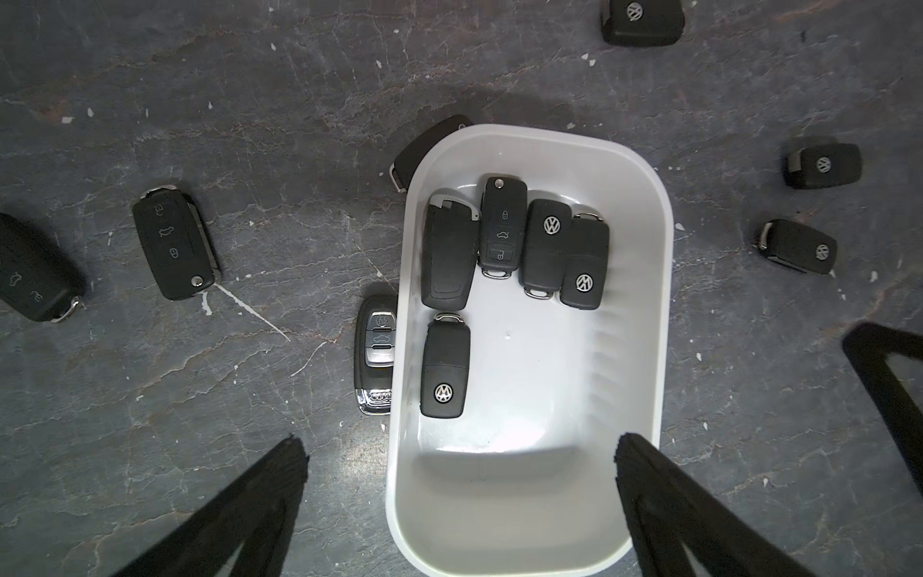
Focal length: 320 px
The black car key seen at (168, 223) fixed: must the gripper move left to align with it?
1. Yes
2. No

1

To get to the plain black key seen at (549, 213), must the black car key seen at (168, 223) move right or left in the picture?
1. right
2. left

1

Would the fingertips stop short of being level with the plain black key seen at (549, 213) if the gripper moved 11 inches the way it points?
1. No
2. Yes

1

